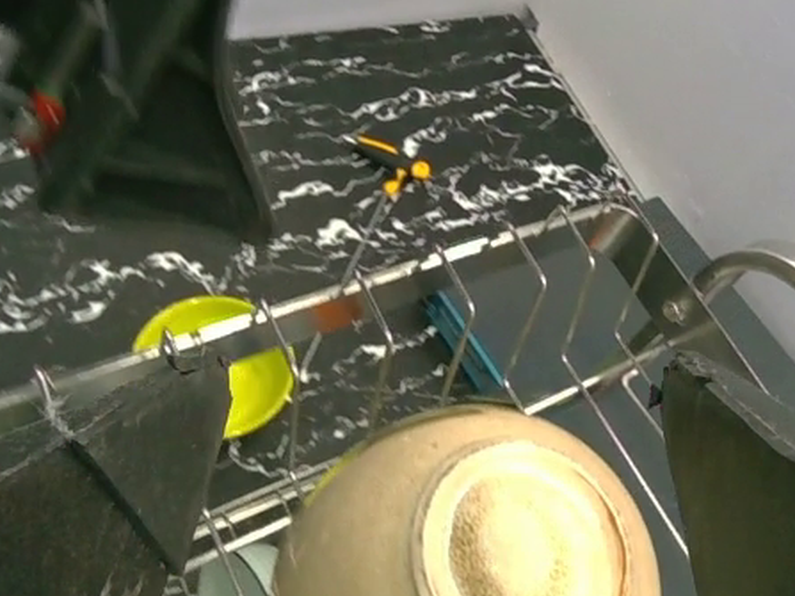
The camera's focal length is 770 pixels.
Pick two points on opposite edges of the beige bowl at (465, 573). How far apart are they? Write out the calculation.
Physical size ≈ 10.3 cm
Opposite edges: (281, 549), (651, 549)
Apparent size = 651 − 281 = 370 px
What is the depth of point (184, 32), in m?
0.221
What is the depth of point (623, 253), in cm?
32.5
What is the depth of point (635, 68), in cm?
86.9
